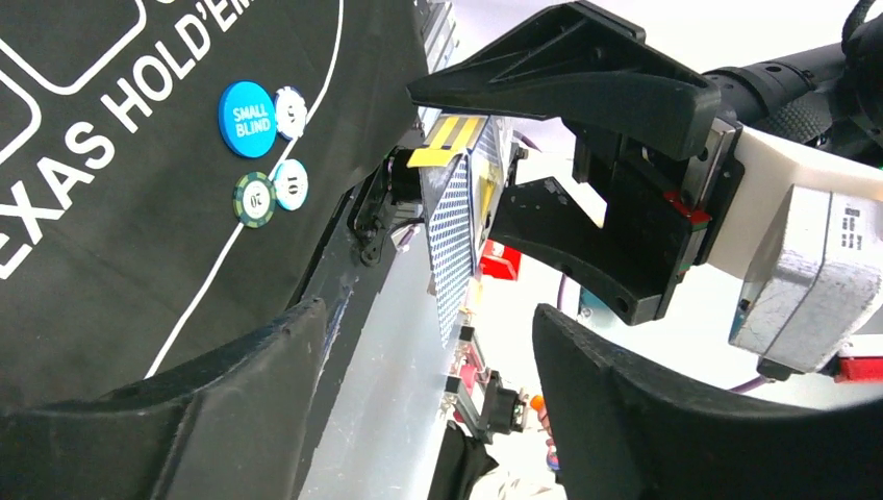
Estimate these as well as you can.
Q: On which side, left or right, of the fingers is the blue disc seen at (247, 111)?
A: left
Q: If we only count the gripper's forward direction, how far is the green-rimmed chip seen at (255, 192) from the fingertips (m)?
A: 0.159 metres
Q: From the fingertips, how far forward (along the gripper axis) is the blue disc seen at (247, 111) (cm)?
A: 18.5 centimetres
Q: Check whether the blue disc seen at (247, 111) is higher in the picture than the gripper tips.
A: yes
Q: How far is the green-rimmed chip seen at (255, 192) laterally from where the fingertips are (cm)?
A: left by 12.6 centimetres
